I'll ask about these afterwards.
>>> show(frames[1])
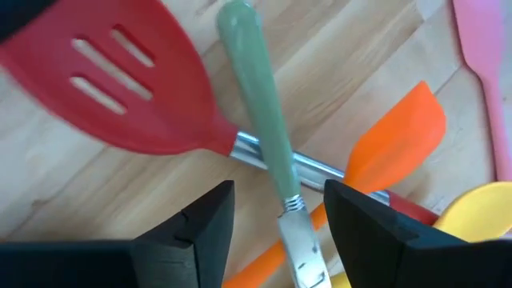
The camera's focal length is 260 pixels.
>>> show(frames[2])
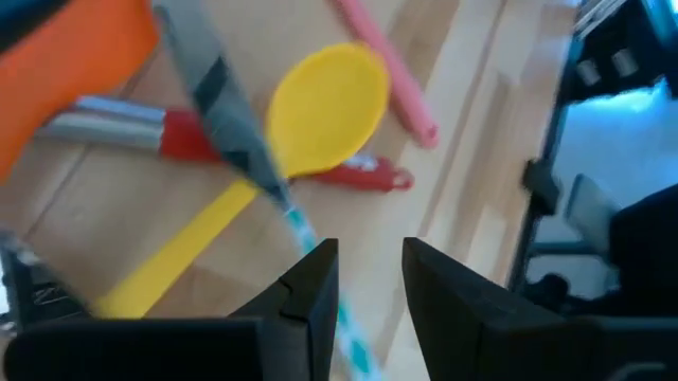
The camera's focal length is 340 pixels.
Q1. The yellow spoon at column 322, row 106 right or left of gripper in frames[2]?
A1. left

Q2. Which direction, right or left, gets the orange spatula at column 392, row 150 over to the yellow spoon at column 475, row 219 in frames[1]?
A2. right

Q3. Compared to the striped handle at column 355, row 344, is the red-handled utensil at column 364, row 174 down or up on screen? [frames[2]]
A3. up

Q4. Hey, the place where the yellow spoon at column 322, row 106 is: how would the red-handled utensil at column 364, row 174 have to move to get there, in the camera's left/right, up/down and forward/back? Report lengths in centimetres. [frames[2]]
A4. 1.9 centimetres to the left, 2.6 centimetres up, 2.9 centimetres back

